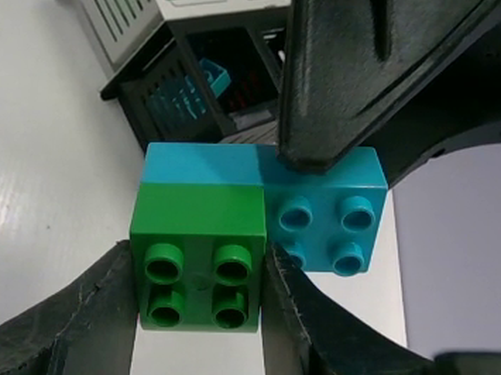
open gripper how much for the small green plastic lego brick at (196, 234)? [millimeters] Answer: roughly 31 mm
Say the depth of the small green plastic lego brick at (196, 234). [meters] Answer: roughly 0.128 m
